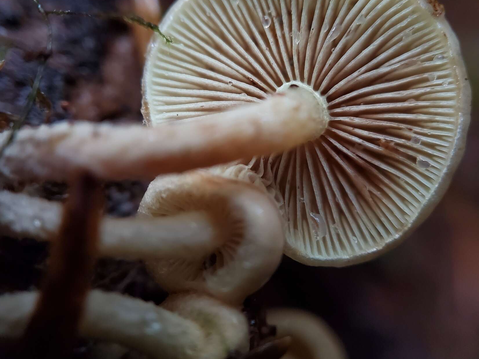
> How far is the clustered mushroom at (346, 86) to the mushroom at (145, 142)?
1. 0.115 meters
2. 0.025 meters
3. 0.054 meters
2
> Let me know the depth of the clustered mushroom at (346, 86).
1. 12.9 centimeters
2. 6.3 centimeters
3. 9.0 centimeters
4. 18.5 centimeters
2
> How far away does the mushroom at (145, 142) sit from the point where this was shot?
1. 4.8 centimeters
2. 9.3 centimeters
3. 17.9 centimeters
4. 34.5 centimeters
1
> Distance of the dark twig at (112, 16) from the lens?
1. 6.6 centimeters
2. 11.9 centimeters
1
